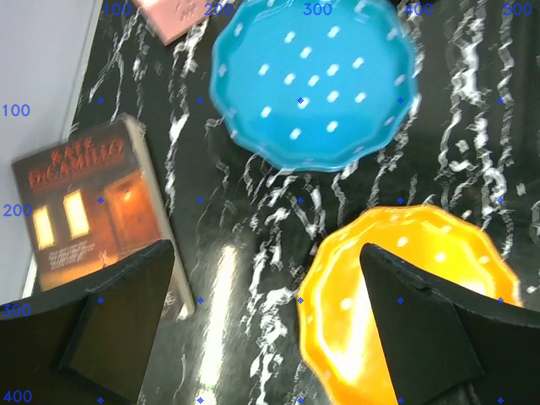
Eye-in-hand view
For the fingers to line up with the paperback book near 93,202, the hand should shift 168 mm left.
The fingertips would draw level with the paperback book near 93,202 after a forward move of 120 mm.
